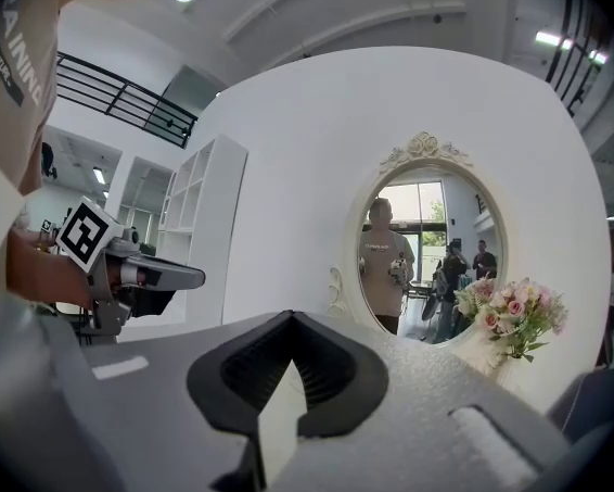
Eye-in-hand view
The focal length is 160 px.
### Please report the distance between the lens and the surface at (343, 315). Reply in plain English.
Around 52.1 centimetres.

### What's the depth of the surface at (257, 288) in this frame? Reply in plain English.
Looks like 79.2 centimetres.

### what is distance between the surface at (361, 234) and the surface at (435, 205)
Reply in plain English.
They're about 26.1 centimetres apart.

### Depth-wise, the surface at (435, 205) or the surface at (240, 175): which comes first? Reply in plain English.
The closer one is the surface at (435, 205).

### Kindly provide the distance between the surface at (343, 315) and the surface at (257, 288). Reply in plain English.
About 45.5 centimetres apart.

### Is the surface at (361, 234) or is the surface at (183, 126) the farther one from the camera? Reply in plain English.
That would be the surface at (183, 126).

